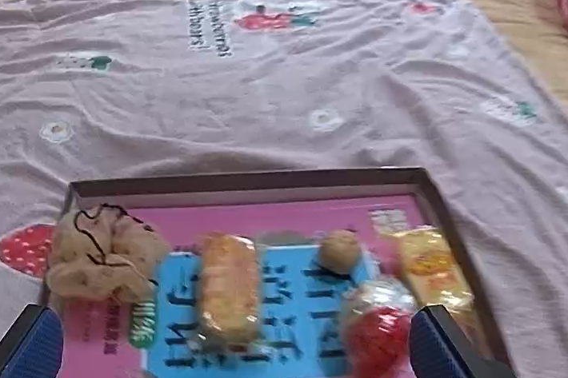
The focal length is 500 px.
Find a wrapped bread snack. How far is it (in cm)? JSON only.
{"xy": [226, 296], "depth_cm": 31.6}
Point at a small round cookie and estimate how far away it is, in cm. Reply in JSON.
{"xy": [338, 250], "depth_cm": 35.1}
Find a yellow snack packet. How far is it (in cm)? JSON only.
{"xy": [433, 268], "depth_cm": 33.2}
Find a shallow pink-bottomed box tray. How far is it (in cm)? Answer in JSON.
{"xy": [249, 181], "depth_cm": 41.0}
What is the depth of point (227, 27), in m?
0.672
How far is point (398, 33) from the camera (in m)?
0.665
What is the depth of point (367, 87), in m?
0.540
